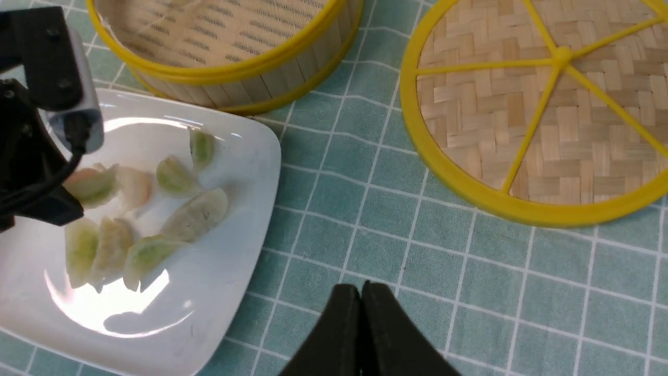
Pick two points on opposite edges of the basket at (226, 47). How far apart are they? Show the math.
Real span ≈ 20.0 cm
Opposite edges: (120, 57), (343, 57)
Apparent span = 343 - 120 = 223 px
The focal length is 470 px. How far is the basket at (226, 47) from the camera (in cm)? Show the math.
Depth = focal length × real span / apparent span = 470 × 20.0 / 223 = 42.2 cm
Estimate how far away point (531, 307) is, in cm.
37.3
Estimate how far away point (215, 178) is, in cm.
43.7
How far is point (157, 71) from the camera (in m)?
0.411
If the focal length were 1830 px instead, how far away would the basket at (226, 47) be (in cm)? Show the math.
Depth = focal length × real span / apparent span = 1830 × 20.0 / 223 = 164.1 cm
